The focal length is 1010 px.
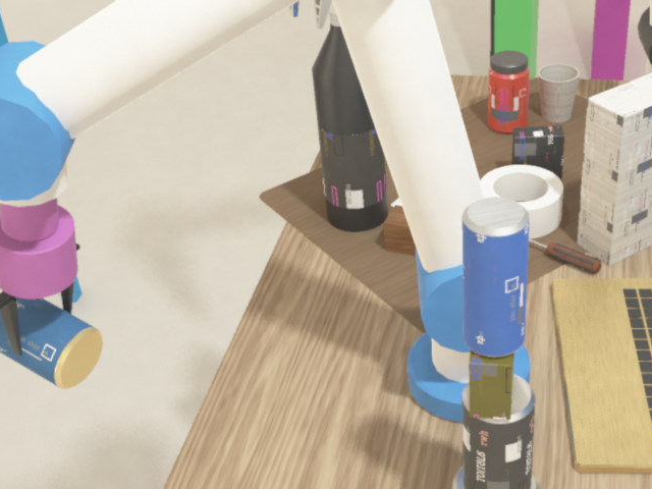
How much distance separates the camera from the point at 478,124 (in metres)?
1.625

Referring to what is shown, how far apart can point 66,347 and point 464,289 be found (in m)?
0.462

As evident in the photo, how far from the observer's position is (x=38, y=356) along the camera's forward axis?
1.084m

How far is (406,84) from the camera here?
2.917ft

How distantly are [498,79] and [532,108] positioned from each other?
141mm

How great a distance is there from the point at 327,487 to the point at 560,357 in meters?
0.318

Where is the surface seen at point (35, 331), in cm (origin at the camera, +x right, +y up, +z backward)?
(-31.0, -9.3, -108.8)

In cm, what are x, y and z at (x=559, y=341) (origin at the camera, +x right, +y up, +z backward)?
(27.5, -11.4, -117.4)

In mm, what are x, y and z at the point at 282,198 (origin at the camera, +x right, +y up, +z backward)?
(-64, 69, -1497)

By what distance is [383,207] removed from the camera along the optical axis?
141.0 cm

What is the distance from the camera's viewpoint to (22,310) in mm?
1104

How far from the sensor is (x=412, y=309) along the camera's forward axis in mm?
1263

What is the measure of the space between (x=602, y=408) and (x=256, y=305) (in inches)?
17.96

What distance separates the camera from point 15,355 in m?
1.101

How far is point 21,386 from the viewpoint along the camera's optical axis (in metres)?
2.567

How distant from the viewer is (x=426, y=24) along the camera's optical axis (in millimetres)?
876

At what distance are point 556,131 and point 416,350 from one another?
451 millimetres

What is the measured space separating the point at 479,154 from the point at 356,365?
50.1 centimetres
